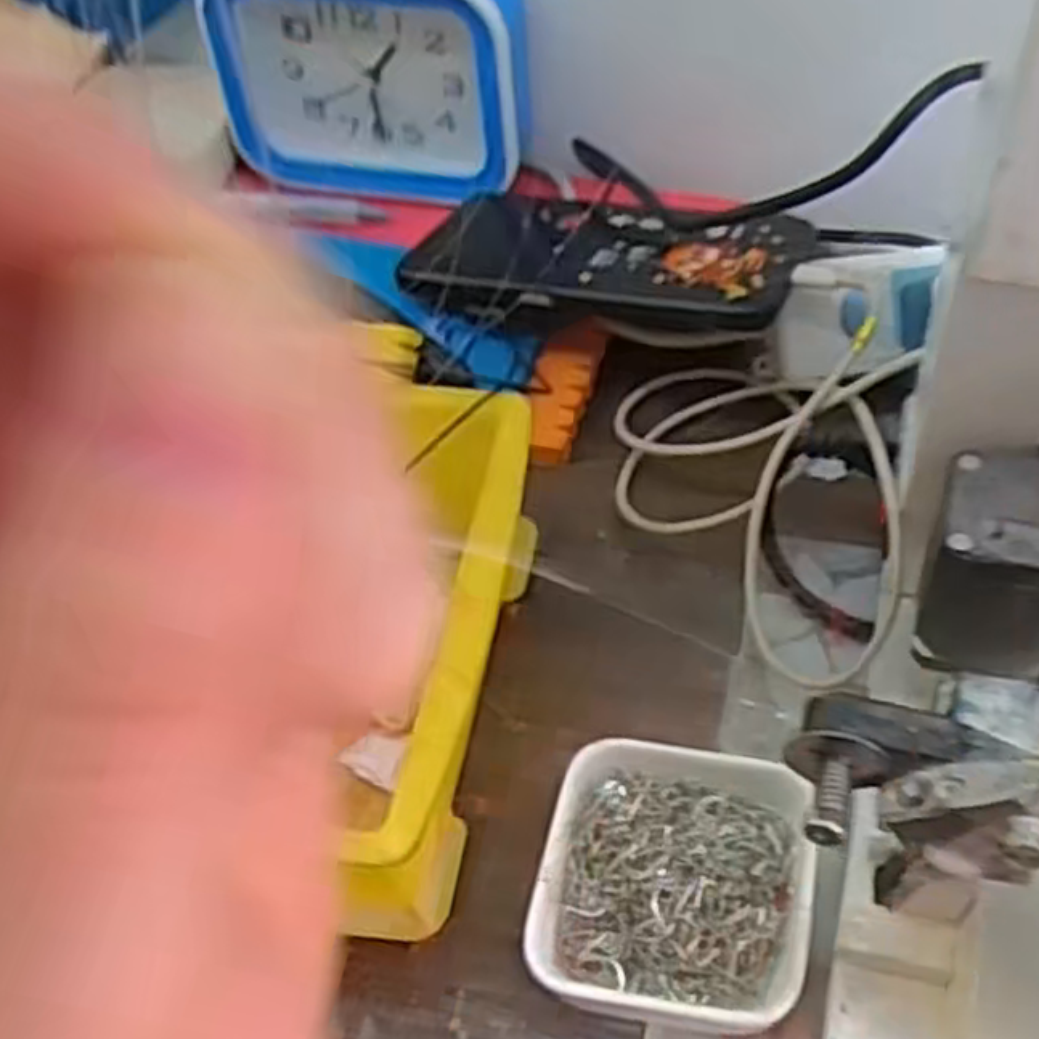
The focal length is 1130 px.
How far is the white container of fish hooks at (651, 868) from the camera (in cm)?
35.6
